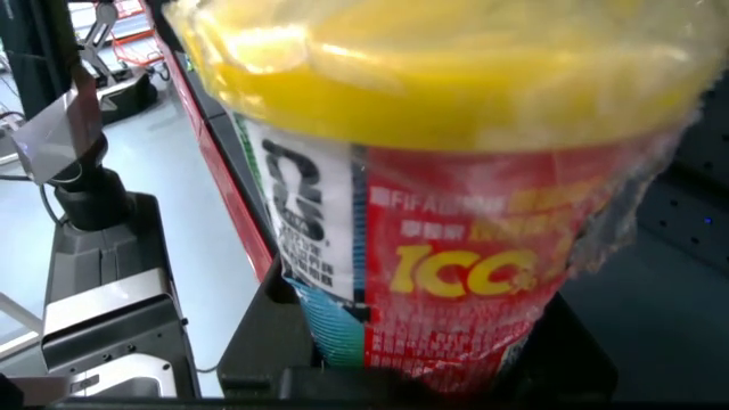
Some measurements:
Query: What's the straight distance from the spot at pixel <163, 330> over to the spot at pixel <207, 322> in cm?
Result: 101.1
Query: Is the spot at pixel <622, 320> nearer the camera than the spot at pixel <168, 329>, or is it the reverse?
Result: spot at pixel <622, 320>
Query: Estimate the camera's range to the spot at pixel <207, 322>. I need it in cm.
Result: 138.3
